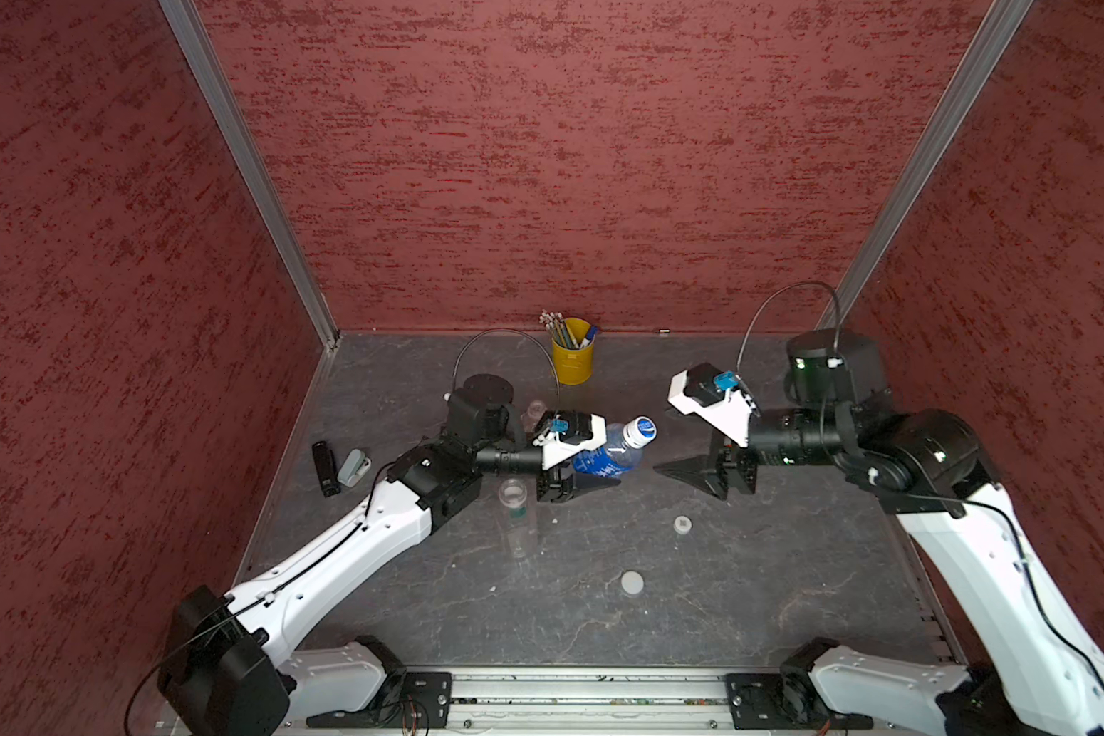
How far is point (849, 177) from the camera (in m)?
0.962
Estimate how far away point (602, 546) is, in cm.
91.2
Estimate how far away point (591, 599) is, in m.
0.853
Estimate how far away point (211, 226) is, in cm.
84.6
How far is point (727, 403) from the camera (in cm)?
47.9
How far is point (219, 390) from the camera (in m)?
0.876
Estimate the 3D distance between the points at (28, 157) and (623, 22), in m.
0.756
